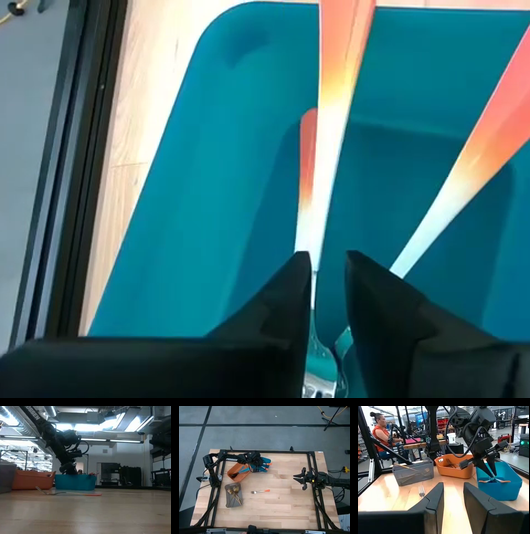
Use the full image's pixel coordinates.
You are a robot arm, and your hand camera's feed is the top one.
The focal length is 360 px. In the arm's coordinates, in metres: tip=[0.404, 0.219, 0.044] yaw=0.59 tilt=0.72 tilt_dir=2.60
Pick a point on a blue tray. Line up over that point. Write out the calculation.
Blue tray: at (201, 200)
Going straight down, the gripper lands at: (357, 276)
Gap right in the picture ~ -0.052 m
Gap up in the picture ~ 0.029 m
Picture right, in the arm's axes = (cos(yaw), sin(yaw)) = (cos(0.59), sin(0.59)) = (0.831, 0.556)
Picture up, in the arm's axes = (-sin(yaw), cos(yaw)) = (-0.556, 0.831)
Move = gap right * picture right + gap up * picture up = -0.052 * (0.831, 0.556) + 0.029 * (-0.556, 0.831) = (-0.059, -0.005) m
Target = tip + move = (0.404, 0.219) + (-0.059, -0.005) = (0.345, 0.214) m
Distance to move = sqrt((-0.059)**2 + (-0.005)**2) = 0.059 m
Lined up to begin with (within 0.02 m)? 0.059 >= 0.02, so no
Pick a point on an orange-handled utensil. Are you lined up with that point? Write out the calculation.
Orange-handled utensil: at (321, 145)
Going straight down, the gripper lands at: (357, 276)
Gap right in the picture ~ 0.001 m
Gap up in the picture ~ 0.039 m
Picture right, in the arm's axes = (cos(yaw), sin(yaw)) = (cos(0.59), sin(0.59)) = (0.831, 0.556)
Picture up, in the arm's axes = (-sin(yaw), cos(yaw)) = (-0.556, 0.831)
Move = gap right * picture right + gap up * picture up = 0.001 * (0.831, 0.556) + 0.039 * (-0.556, 0.831) = (-0.021, 0.033) m
Target = tip + move = (0.404, 0.219) + (-0.021, 0.033) = (0.383, 0.252) m
Distance to move = sqrt((-0.021)**2 + 0.033**2) = 0.039 m
Lined up (within 0.02 m)? 0.039 >= 0.02, so no
